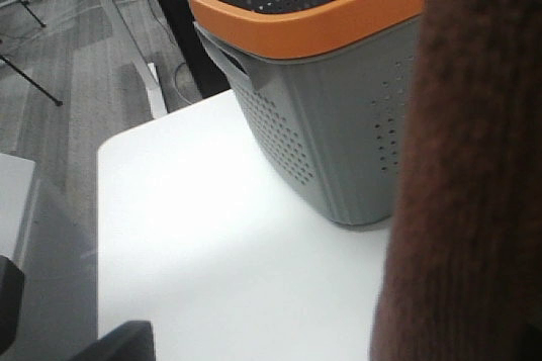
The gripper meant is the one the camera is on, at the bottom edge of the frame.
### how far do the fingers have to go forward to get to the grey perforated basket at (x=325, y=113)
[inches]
To be level with the grey perforated basket at (x=325, y=113), the gripper must still advance 6.3 inches.

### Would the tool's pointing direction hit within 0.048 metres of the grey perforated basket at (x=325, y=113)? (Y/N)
Y

